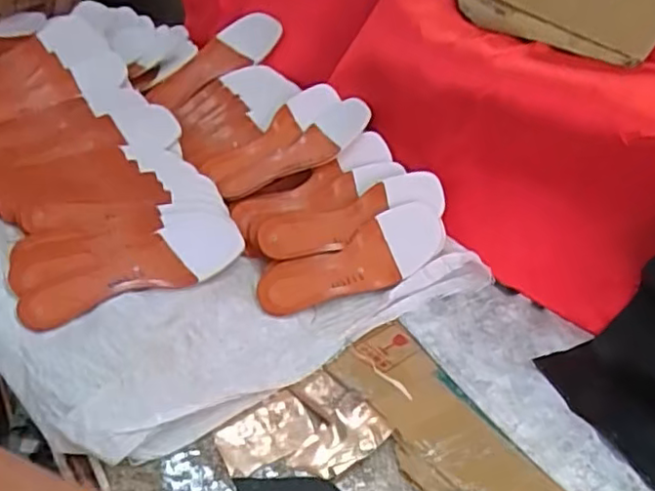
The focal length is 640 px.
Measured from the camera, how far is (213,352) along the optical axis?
0.643 m

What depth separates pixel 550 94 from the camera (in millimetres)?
695

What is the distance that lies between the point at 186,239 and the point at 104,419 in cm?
24.9

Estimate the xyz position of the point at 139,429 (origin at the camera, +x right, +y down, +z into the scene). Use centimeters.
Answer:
(-15.6, 15.4, 53.6)

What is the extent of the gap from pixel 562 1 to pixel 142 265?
1.934 feet

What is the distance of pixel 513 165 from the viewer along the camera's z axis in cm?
75.9

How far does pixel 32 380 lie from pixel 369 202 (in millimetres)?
410

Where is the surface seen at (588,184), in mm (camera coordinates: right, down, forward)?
(292, -67, 709)

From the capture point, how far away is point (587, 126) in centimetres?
67.3

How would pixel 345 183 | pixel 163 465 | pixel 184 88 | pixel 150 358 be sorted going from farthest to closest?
pixel 184 88, pixel 345 183, pixel 150 358, pixel 163 465

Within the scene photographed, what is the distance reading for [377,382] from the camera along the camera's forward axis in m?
0.632

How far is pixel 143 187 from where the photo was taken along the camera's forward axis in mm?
816

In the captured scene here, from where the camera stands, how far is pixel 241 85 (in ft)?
3.147

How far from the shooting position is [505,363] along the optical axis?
0.658 m

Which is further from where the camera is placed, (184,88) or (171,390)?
(184,88)

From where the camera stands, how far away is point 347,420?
1.950 ft

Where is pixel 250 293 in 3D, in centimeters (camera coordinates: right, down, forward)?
(-8.5, 5.3, 71.1)

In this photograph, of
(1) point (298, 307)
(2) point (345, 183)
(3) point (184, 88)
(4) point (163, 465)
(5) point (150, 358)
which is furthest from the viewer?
(3) point (184, 88)

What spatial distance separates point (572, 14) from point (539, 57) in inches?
4.62

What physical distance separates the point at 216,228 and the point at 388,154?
0.242 metres

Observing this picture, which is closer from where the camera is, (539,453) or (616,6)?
(539,453)

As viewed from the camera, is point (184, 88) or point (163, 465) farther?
point (184, 88)

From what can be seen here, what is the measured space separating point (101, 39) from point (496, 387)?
2.516 feet
